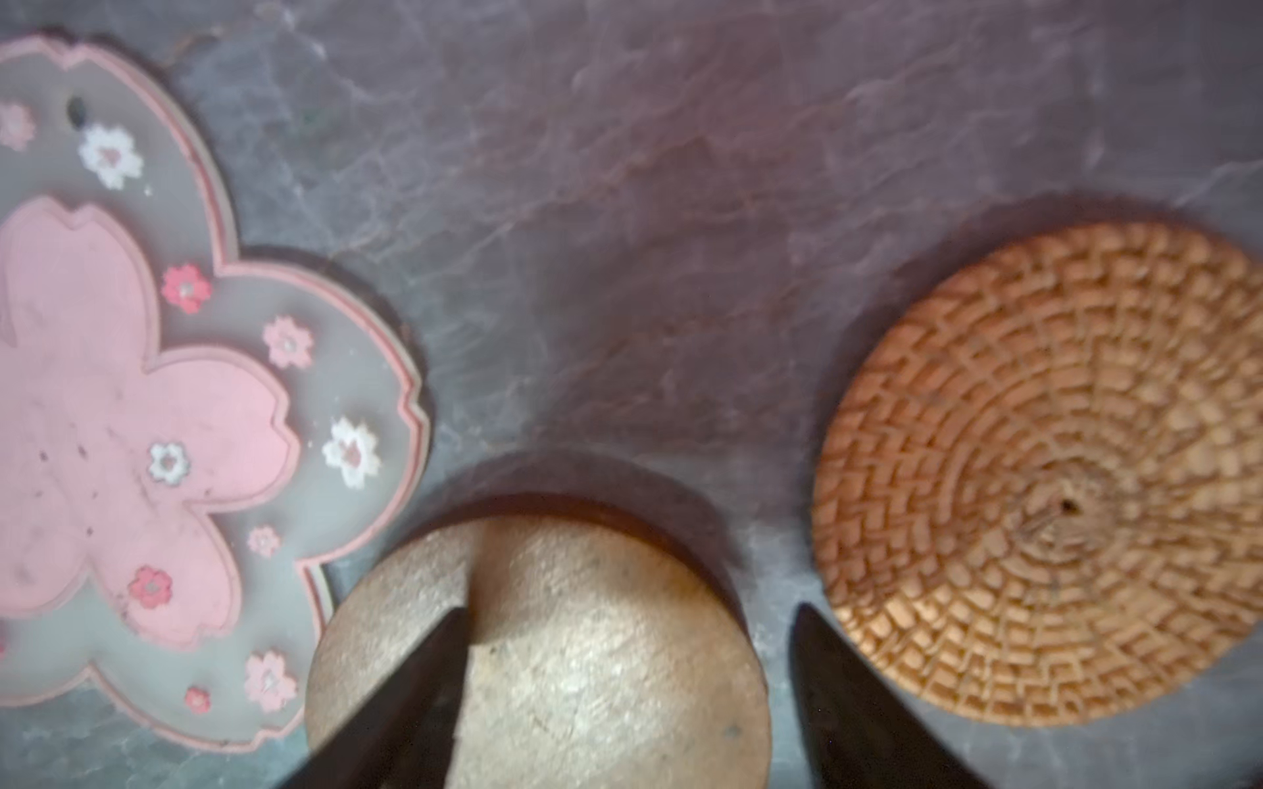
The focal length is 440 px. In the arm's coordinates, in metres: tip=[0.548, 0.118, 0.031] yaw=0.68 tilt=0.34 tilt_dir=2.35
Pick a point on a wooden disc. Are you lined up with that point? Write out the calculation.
Wooden disc: pixel (616, 692)
Going straight down, the gripper lands at: (625, 637)
Error right in the picture: about -0.002 m
Error up in the picture: about -0.012 m
Picture right, in the arm's axes = (cos(yaw), sin(yaw)) = (cos(0.68), sin(0.68)) = (0.778, 0.629)
Picture up, in the arm's axes = (-sin(yaw), cos(yaw)) = (-0.629, 0.778)
Move = error right * picture right + error up * picture up = -0.002 * (0.778, 0.629) + (-0.012) * (-0.629, 0.778) = (0.006, -0.011) m
Goal = tip + move = (0.548, 0.118) + (0.006, -0.011) = (0.554, 0.107) m
Distance to move = sqrt(0.006^2 + (-0.011)^2) = 0.013 m
Lined up (within 0.02 m)? 0.013 < 0.02, so yes
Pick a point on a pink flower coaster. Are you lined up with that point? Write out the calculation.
Pink flower coaster: pixel (217, 425)
Going straight down, the gripper lands at: (625, 637)
Error right in the picture: about -0.095 m
Error up in the picture: about 0.040 m
Picture right, in the arm's axes = (cos(yaw), sin(yaw)) = (cos(0.68), sin(0.68)) = (0.778, 0.629)
Picture up, in the arm's axes = (-sin(yaw), cos(yaw)) = (-0.629, 0.778)
Move = error right * picture right + error up * picture up = -0.095 * (0.778, 0.629) + 0.040 * (-0.629, 0.778) = (-0.099, -0.029) m
Goal = tip + move = (0.548, 0.118) + (-0.099, -0.029) = (0.449, 0.089) m
Distance to move = sqrt((-0.099)^2 + (-0.029)^2) = 0.103 m
Lined up (within 0.02 m)? 0.103 >= 0.02, so no
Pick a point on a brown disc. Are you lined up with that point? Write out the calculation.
Brown disc: pixel (1037, 516)
Going straight down, the gripper lands at: (625, 637)
Error right in the picture: about 0.091 m
Error up in the picture: about 0.025 m
Picture right, in the arm's axes = (cos(yaw), sin(yaw)) = (cos(0.68), sin(0.68)) = (0.778, 0.629)
Picture up, in the arm's axes = (-sin(yaw), cos(yaw)) = (-0.629, 0.778)
Move = error right * picture right + error up * picture up = 0.091 * (0.778, 0.629) + 0.025 * (-0.629, 0.778) = (0.055, 0.077) m
Goal = tip + move = (0.548, 0.118) + (0.055, 0.077) = (0.603, 0.195) m
Distance to move = sqrt(0.055^2 + 0.077^2) = 0.095 m
Lined up (within 0.02 m)? 0.095 >= 0.02, so no
